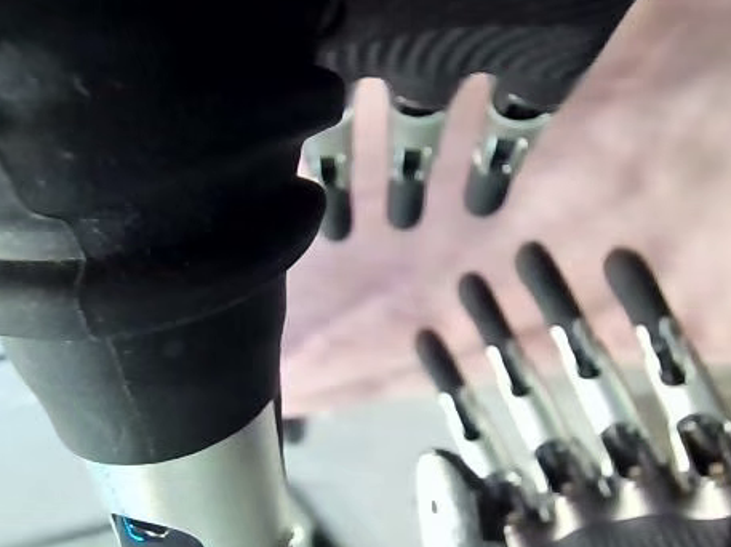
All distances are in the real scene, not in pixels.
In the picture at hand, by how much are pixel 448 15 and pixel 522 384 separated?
16.8cm

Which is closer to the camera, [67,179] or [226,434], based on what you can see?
[67,179]

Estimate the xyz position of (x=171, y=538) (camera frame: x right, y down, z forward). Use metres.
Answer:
(-0.031, 0.043, 0.079)

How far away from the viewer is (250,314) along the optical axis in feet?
0.223

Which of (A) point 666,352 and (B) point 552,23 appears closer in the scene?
(B) point 552,23

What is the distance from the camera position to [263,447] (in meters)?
0.082

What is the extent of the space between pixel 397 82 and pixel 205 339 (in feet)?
0.190

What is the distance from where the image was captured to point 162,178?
0.159 ft

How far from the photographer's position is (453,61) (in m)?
0.082

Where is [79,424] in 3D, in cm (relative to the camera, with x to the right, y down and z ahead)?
(-4.0, 2.1, 6.9)

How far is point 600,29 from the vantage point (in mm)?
78

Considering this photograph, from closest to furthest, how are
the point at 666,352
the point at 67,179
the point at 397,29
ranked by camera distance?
the point at 67,179 → the point at 397,29 → the point at 666,352

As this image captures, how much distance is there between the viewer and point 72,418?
0.068 m

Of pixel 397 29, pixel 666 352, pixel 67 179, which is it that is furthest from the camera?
pixel 666 352

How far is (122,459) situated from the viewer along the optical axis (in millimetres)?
72

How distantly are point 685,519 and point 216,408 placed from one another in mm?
163

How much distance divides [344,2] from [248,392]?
5.5cm

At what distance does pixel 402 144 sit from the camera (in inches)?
5.51

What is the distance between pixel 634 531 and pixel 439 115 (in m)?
0.147

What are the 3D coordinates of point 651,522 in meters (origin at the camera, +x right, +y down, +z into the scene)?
(0.094, 0.081, 0.158)

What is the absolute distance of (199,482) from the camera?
0.076 meters
